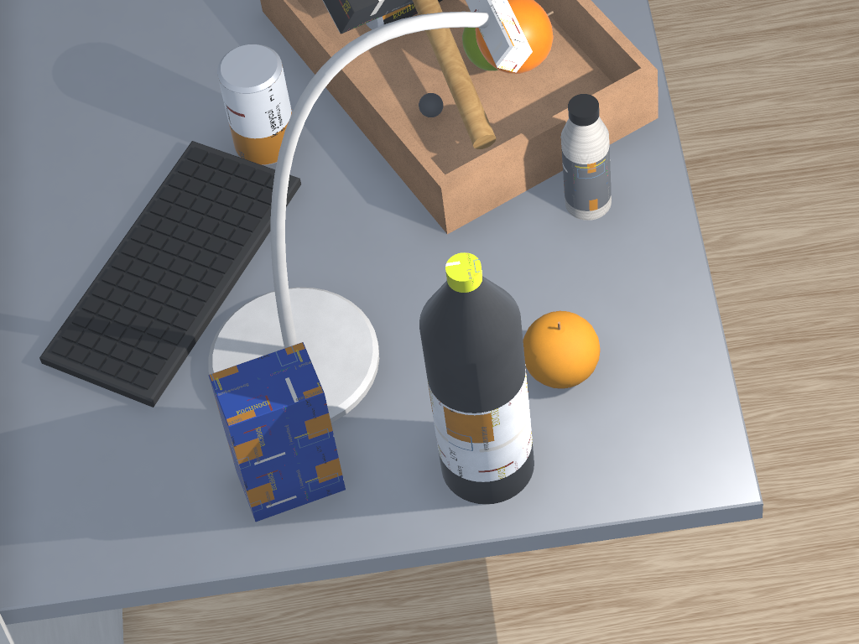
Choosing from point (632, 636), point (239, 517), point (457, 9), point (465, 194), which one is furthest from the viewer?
point (632, 636)

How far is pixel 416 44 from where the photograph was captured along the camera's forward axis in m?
2.526

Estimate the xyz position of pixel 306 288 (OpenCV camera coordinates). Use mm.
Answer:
(-122, -34, 2332)

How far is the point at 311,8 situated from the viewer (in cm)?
256.9

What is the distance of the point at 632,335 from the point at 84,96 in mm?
669

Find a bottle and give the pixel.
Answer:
(585, 160)

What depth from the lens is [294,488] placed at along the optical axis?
217.7 centimetres

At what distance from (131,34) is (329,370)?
0.525 metres

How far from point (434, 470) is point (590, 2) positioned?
0.549 metres

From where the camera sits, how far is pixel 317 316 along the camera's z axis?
2308 millimetres

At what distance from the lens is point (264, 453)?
6.941ft

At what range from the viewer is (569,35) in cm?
251.3

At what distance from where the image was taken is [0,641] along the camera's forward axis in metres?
2.194

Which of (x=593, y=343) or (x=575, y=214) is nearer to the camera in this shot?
(x=593, y=343)

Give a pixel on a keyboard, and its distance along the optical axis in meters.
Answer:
(169, 275), 2.355 meters

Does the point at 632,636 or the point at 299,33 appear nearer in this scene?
the point at 299,33

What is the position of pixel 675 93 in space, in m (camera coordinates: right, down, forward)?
(0.348, -0.323, 3.323)

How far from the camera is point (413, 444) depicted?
2233mm

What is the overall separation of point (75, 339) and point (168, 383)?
0.107 meters
